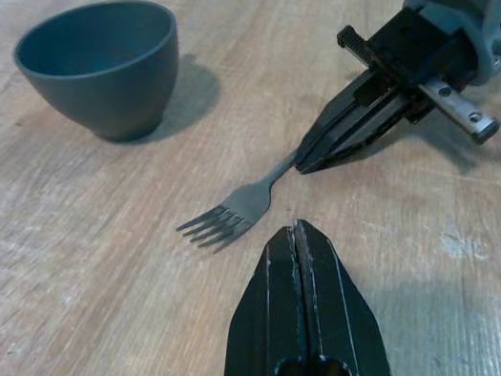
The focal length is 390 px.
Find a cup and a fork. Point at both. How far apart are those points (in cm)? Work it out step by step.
Cup: at (101, 61), depth ≈ 26.9 cm
Fork: at (226, 221), depth ≈ 21.0 cm
Gap in the image plane ≈ 14.2 cm
Depth gap = 26.9 − 21.0 = 5.9 cm
Distance = √(gap in the image plane² + depth gap²) = √(14.2² + 5.9²) = 15.4 cm
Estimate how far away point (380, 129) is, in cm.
22.4
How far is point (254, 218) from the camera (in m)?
0.21
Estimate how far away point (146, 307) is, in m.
0.18
